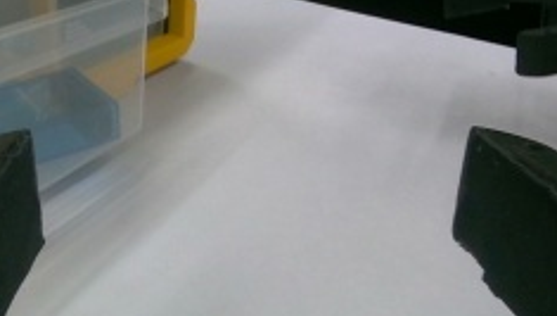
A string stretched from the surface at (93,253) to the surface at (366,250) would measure 13.0 centimeters.
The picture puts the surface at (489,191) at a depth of 9.3 centimeters.
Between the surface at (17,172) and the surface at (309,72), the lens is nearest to the surface at (17,172).
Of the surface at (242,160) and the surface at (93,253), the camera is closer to the surface at (93,253).
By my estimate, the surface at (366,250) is 26.2 centimeters from the camera.
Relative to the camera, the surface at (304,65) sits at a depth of 43.5 centimeters.
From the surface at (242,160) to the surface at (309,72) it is 14.5 centimeters.
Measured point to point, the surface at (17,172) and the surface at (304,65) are 36.8 centimeters apart.
